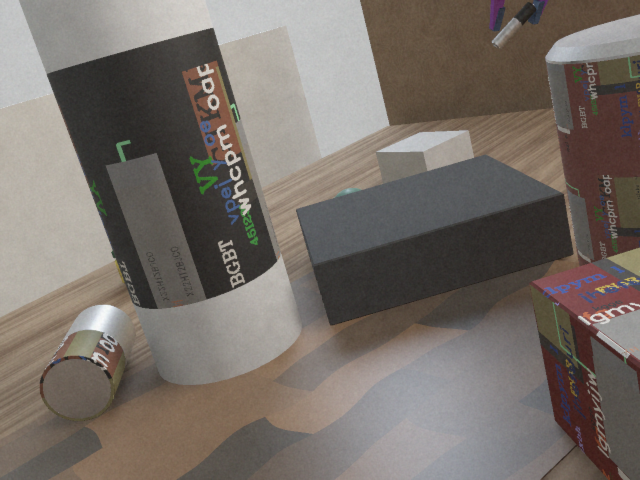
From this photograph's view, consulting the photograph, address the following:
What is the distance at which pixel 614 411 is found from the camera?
185 mm

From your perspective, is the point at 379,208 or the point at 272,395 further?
the point at 379,208

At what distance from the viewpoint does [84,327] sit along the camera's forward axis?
0.35m

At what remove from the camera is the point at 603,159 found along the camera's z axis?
25.3 centimetres

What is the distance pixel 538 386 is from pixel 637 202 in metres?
0.07

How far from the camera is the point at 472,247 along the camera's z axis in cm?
34.8

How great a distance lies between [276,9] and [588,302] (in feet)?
10.31

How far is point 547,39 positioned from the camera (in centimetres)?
68.5

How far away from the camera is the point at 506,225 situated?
347mm

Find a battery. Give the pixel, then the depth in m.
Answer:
[88,364], 0.318 m

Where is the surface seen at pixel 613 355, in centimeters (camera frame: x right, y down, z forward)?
(7.2, 2.8, 17.5)

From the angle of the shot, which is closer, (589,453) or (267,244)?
(589,453)

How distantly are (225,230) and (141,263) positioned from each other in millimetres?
40

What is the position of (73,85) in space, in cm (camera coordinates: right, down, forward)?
(-10.1, -6.3, 29.2)

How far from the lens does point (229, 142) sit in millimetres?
314

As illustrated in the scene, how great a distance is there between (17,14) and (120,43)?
2874 mm

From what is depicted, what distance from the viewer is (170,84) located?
29.2 cm

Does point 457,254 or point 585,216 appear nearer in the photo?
point 585,216
